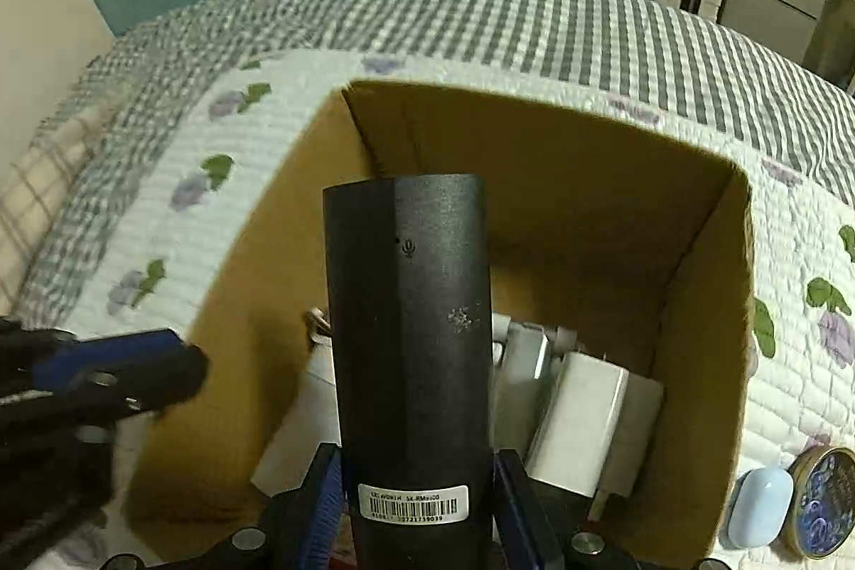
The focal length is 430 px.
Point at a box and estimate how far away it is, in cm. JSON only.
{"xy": [561, 165], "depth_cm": 17.6}
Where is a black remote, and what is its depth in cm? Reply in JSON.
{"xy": [409, 364], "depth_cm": 9.5}
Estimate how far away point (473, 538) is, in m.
0.101
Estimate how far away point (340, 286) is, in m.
0.099
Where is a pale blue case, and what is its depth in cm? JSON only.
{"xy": [764, 507], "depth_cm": 17.4}
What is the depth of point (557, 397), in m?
0.173
